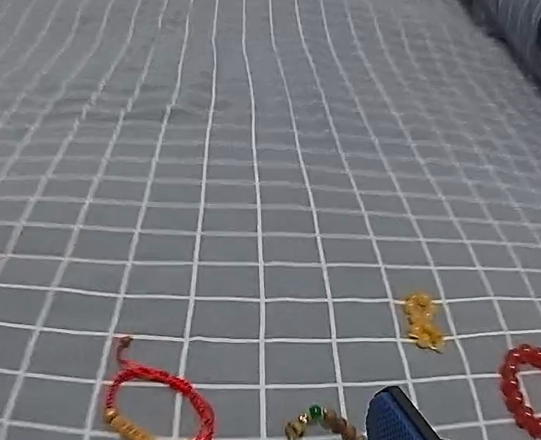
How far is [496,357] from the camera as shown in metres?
0.34

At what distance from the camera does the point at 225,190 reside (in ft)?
1.49

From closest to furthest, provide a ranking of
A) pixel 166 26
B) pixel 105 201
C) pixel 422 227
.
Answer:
1. pixel 105 201
2. pixel 422 227
3. pixel 166 26

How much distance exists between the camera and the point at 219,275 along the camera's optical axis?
0.36m

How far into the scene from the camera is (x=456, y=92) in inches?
29.22

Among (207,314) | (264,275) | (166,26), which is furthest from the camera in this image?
(166,26)

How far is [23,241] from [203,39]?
510 mm

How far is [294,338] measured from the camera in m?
0.33

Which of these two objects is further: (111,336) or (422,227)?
(422,227)

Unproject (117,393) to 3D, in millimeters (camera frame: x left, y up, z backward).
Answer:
(89, -103, -268)

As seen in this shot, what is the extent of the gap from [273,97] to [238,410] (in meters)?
0.45

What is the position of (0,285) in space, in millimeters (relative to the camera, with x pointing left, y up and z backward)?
(197, -46, -318)

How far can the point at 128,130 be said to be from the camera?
521 mm

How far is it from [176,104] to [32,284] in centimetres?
32.4

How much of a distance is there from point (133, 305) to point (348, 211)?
8.70 inches

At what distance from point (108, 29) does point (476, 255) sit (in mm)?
660

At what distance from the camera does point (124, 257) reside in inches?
14.34

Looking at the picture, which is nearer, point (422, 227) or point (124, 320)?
point (124, 320)

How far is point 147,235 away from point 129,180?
8.4cm

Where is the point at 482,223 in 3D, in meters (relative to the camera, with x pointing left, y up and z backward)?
(-0.220, 0.000, -0.474)

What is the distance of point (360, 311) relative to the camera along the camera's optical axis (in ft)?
1.16

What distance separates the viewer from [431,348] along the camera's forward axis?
0.33 m

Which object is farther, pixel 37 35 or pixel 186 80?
pixel 37 35
